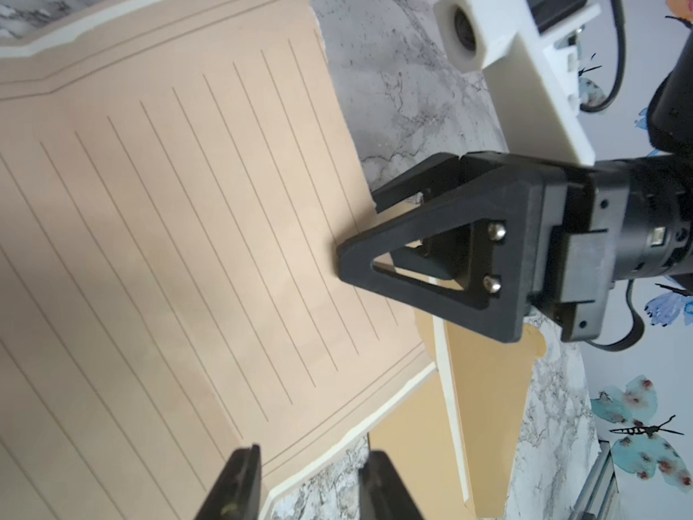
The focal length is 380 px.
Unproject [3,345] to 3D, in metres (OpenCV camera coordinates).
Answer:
(-0.096, 0.022, 0.096)

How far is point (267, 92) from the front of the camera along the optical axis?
0.141 metres

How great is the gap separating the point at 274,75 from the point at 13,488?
0.484ft

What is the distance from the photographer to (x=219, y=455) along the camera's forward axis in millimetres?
143

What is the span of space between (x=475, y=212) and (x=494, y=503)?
0.801ft

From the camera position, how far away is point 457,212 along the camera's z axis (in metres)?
0.137

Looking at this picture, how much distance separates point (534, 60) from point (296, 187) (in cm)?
9.6

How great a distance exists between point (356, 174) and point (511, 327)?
8.2 centimetres

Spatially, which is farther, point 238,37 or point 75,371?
point 238,37

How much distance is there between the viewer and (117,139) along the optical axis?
119 mm

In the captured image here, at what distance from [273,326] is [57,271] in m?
0.078

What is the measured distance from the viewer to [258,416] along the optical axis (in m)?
0.152

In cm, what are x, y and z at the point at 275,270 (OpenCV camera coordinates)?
(-2.9, 0.4, 15.0)

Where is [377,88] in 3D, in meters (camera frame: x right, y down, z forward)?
(0.023, -0.122, 0.287)

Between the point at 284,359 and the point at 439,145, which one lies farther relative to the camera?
the point at 439,145

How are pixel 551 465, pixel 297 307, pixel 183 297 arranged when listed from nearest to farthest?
pixel 183 297
pixel 297 307
pixel 551 465

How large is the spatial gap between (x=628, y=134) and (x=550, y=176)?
67.3 cm

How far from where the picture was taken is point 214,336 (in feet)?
0.463

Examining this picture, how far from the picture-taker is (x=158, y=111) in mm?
123

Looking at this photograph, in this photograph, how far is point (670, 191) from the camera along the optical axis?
16.3cm

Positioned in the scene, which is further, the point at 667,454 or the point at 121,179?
the point at 667,454

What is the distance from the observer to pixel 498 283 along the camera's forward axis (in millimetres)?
142

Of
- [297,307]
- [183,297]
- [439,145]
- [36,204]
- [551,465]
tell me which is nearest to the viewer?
[36,204]
